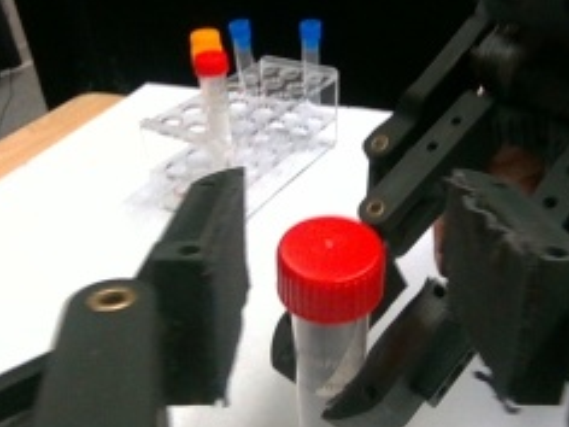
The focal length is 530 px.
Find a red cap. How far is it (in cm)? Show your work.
Location: (329, 247)
Opposite edges: (278, 270), (382, 270)
Apparent size = 382 - 278 = 104 px
Real size ≈ 2.0 cm
Distance = focal length × real size / apparent size = 530 × 2.0 / 104 = 10.2 cm
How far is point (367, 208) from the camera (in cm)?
14.8
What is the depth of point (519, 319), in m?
0.071
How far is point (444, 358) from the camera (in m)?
0.124
